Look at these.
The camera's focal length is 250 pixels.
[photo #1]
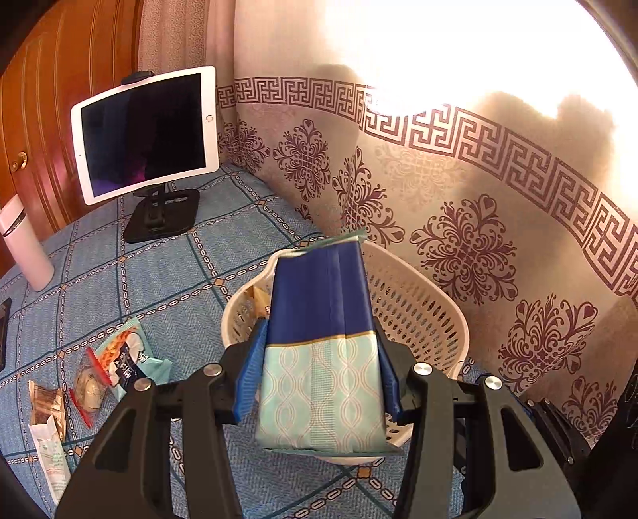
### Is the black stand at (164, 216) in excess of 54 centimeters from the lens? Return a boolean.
False

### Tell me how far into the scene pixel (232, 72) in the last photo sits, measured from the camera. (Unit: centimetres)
34.1 centimeters.

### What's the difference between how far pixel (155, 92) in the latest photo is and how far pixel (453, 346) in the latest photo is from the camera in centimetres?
5.3 centimeters.

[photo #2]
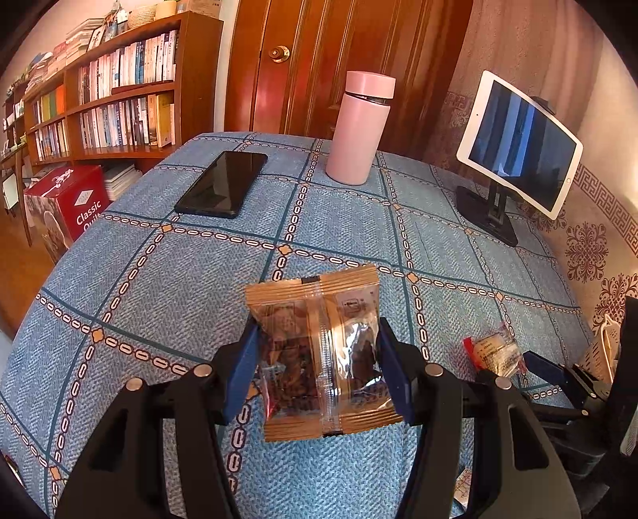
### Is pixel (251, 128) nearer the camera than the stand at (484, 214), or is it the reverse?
The stand at (484, 214).

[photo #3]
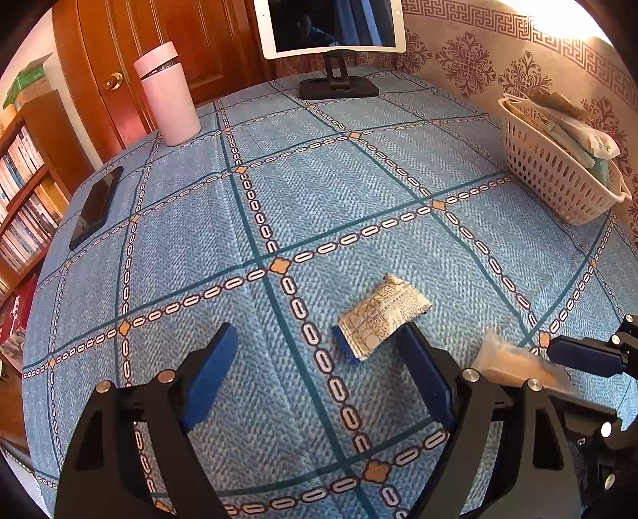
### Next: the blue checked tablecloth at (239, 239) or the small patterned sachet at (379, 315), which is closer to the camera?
The small patterned sachet.

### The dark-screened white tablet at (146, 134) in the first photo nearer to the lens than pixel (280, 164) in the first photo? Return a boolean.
True

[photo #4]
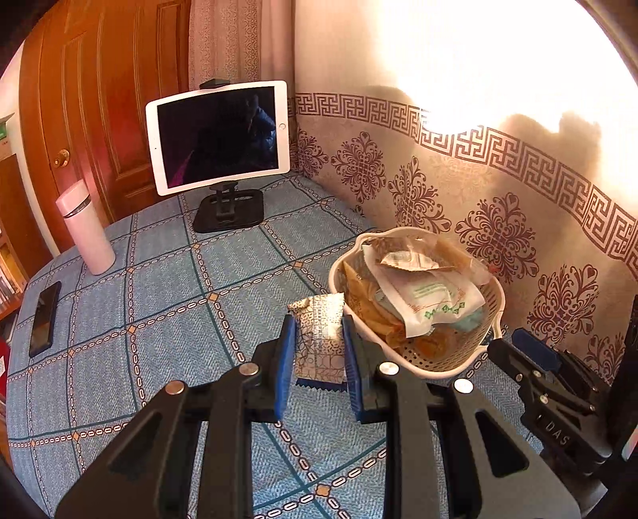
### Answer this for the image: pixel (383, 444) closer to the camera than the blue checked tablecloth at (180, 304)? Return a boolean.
True

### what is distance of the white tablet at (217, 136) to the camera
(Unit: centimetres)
33.8 centimeters.

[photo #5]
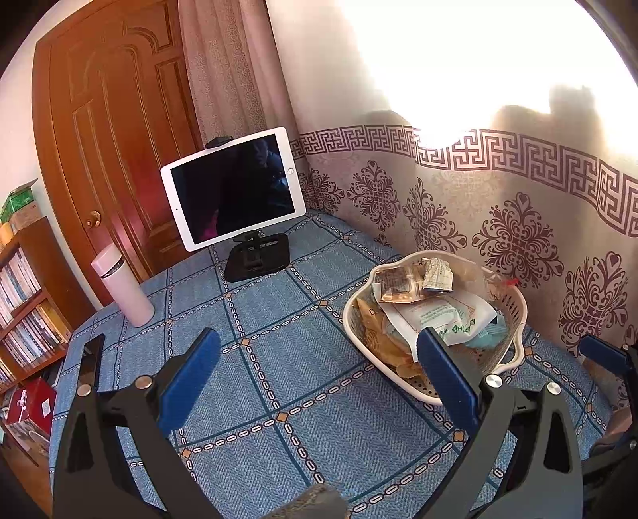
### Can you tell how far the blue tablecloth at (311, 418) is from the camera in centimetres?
21.5 centimeters.

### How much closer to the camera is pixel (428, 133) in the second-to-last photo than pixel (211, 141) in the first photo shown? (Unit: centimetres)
5.7 centimeters.

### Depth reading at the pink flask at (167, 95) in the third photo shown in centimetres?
23.7 centimeters.

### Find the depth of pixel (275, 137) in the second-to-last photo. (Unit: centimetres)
37.2 centimeters.

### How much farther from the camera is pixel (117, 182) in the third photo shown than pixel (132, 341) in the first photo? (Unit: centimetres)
8.7 centimeters.

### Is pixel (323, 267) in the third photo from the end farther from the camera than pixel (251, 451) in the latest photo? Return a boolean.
False

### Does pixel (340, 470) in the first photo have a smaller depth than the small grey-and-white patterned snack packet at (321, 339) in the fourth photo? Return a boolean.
False

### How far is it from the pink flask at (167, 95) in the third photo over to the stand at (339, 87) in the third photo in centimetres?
27.1 centimeters.

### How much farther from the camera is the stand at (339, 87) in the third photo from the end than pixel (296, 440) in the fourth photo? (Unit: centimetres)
15.8 centimeters.

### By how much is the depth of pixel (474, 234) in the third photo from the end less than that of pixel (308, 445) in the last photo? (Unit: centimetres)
4.0 centimeters.

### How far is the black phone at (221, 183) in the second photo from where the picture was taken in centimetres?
27.6 centimeters.

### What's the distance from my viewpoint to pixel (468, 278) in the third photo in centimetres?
13.2 centimeters.

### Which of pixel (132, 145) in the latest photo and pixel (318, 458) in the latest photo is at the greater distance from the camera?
Pixel (132, 145) in the latest photo.

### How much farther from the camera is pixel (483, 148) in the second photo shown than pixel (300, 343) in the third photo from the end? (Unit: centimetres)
16.3 centimeters.

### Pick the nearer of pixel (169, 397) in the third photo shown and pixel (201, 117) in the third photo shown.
Pixel (169, 397) in the third photo shown.

